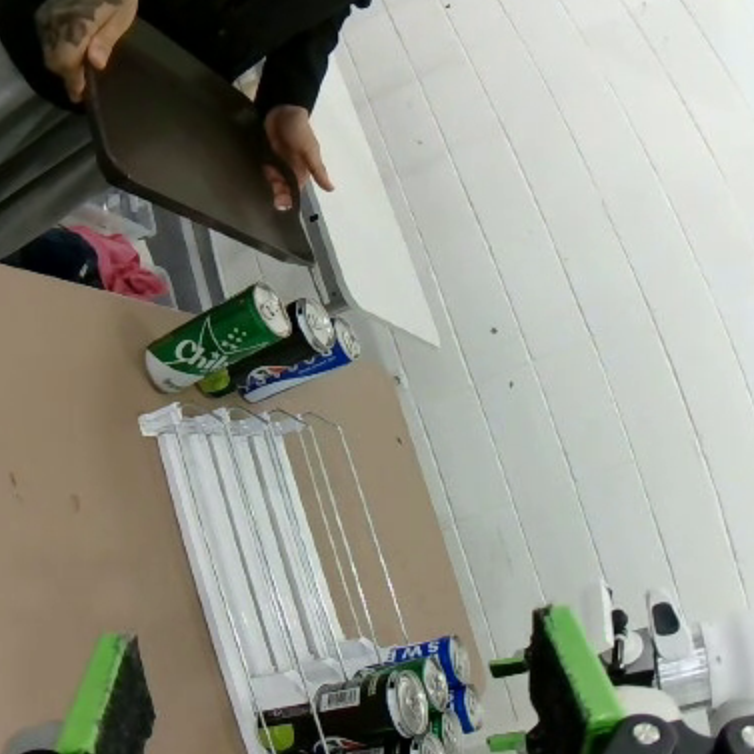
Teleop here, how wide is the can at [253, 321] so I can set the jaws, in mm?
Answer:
47 millimeters.
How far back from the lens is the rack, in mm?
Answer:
732 millimeters.
